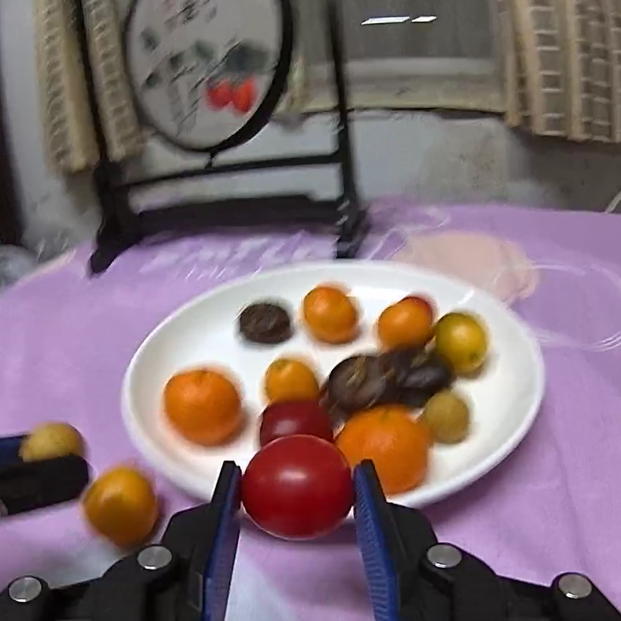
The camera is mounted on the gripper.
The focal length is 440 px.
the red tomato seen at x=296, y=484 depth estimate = 10.8 cm.
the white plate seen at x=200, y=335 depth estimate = 32.6 cm.
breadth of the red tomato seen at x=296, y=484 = 3.0 cm.
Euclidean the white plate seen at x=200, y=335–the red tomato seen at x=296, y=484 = 23.6 cm.
